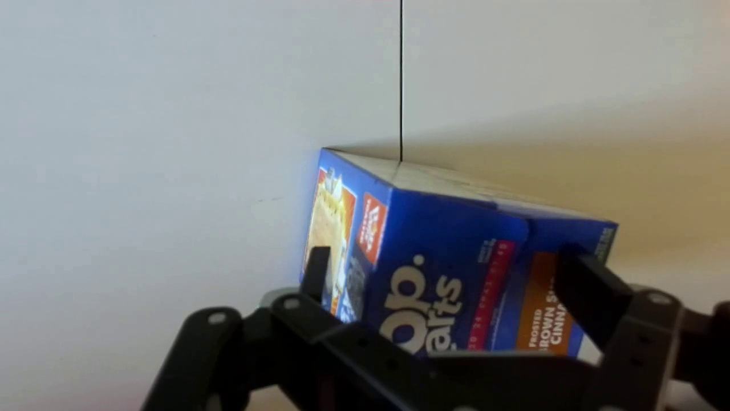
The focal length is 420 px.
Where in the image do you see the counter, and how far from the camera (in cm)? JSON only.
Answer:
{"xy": [171, 113], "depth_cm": 23.0}

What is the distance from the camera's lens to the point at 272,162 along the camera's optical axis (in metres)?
0.250

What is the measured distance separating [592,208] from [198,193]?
283mm

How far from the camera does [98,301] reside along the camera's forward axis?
0.796 ft

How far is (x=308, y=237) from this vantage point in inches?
10.16

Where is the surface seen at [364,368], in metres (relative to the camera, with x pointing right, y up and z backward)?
(0.000, -0.032, -0.084)

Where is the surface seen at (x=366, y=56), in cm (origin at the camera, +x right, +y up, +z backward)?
(0.0, 9.1, -25.0)

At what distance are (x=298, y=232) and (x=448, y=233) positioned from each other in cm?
14.0

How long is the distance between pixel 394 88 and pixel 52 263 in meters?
0.220

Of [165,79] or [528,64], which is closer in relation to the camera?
[165,79]

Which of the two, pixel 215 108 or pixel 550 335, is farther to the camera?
pixel 215 108

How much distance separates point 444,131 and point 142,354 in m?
0.235

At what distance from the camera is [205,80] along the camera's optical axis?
0.757 ft

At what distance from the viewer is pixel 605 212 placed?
327 mm

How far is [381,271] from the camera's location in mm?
142

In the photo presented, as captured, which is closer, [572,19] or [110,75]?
[110,75]

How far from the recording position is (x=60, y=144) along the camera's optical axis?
0.721 ft

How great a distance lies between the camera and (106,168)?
228 millimetres
